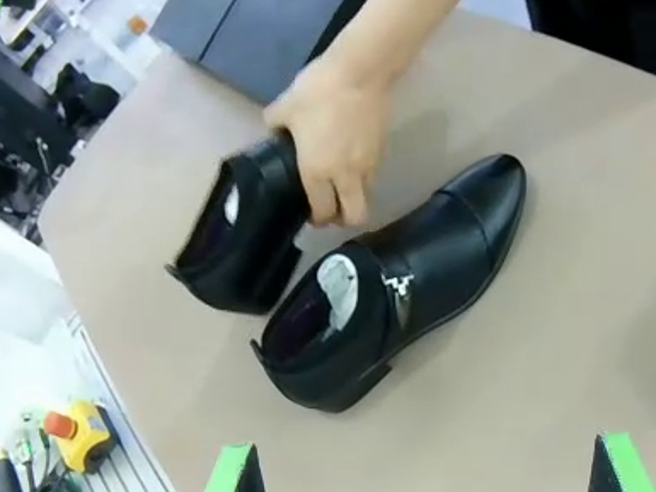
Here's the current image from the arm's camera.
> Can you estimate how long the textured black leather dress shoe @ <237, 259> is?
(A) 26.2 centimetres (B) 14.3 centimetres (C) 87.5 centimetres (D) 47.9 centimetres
B
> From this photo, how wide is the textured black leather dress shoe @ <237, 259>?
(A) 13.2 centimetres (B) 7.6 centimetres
B
